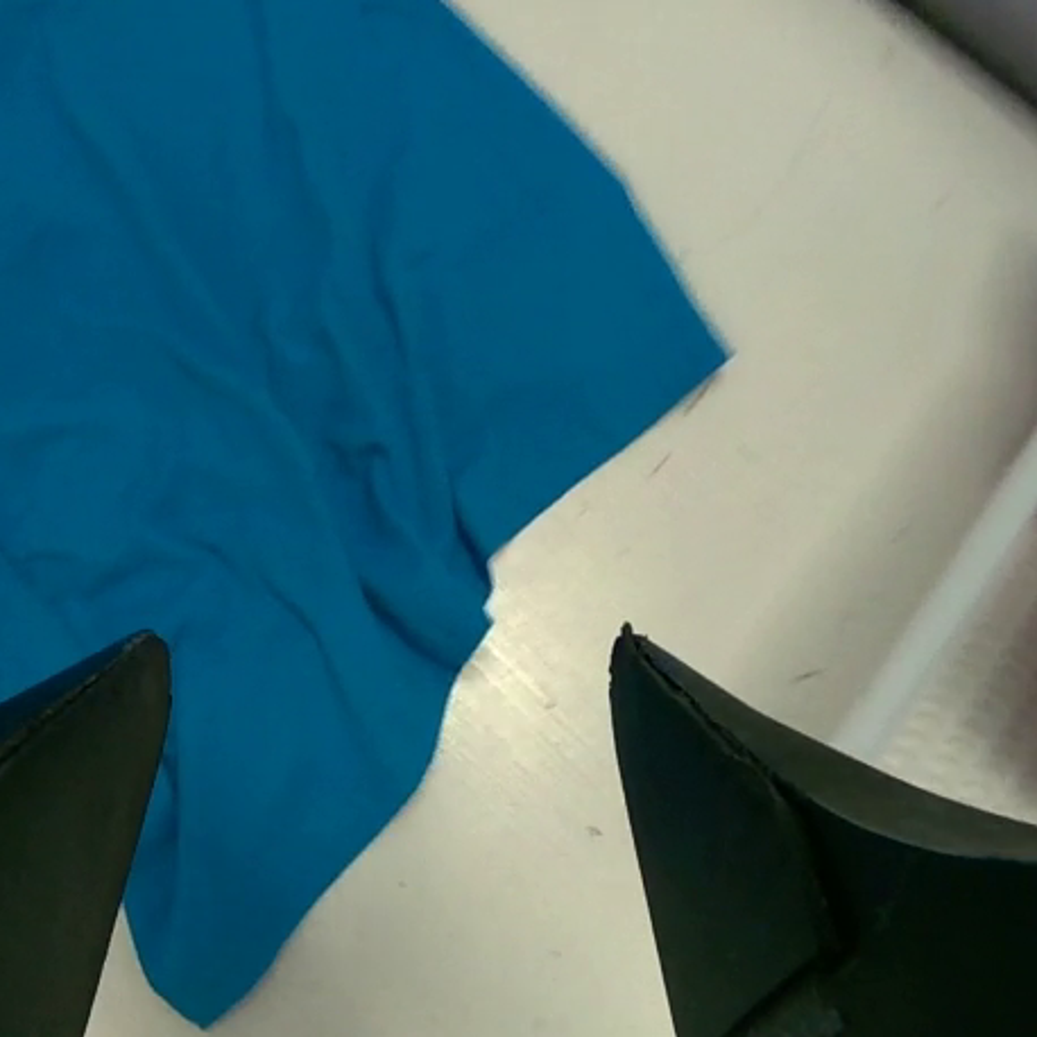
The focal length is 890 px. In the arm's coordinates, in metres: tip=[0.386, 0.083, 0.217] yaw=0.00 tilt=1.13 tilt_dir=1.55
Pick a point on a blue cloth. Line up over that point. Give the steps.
Blue cloth: at (202, 322)
Spot straight below the gripper: (385, 721)
Offset right in the image ≈ -0.079 m
Offset up in the image ≈ 0.163 m
Image right, in the arm's axes = (cos(yaw), sin(yaw)) = (cos(0.00), sin(0.00)) = (1.000, 0.000)
Image up, in the arm's axes = (-sin(yaw), cos(yaw)) = (0.000, 1.000)
Move = offset right * image right + offset up * image up = -0.079 * (1.000, 0.000) + 0.163 * (0.000, 1.000) = (-0.079, 0.163) m
New position = tip + move = (0.386, 0.083) + (-0.079, 0.163) = (0.307, 0.246) m
Length of the move = sqrt((-0.079)^2 + 0.163^2) = 0.181 m
Lined up already (within 0.02 m)? 0.181 >= 0.02, so no
